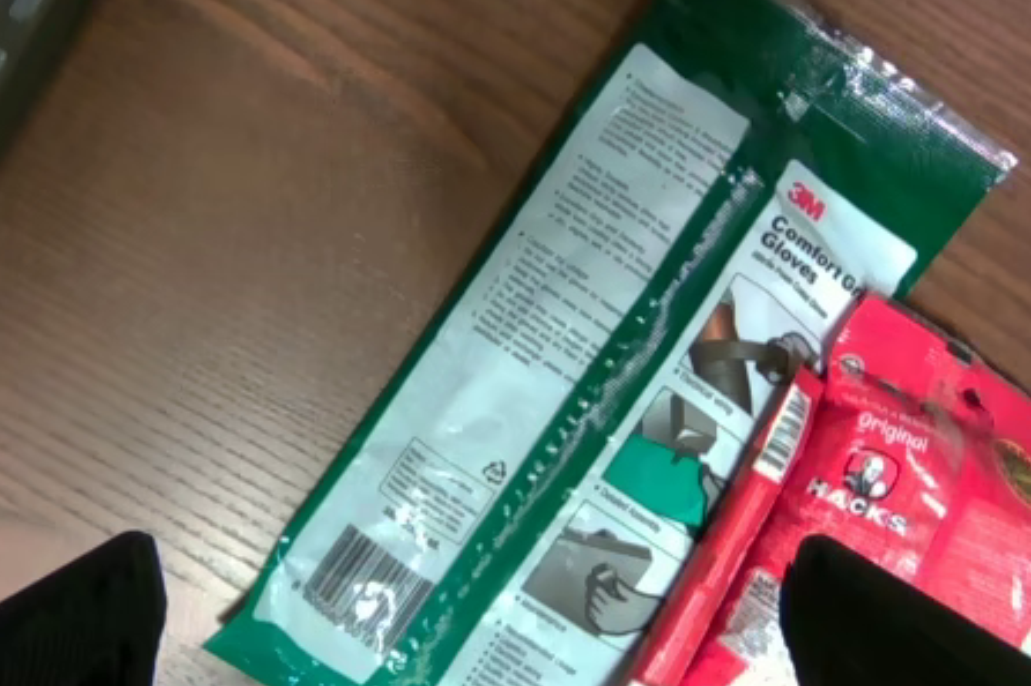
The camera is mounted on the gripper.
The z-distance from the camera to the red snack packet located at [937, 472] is 24.8cm.
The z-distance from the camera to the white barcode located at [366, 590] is 25.8cm.
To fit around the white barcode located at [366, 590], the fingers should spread 3.7cm.
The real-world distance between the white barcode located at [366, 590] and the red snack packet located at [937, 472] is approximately 19.6cm.
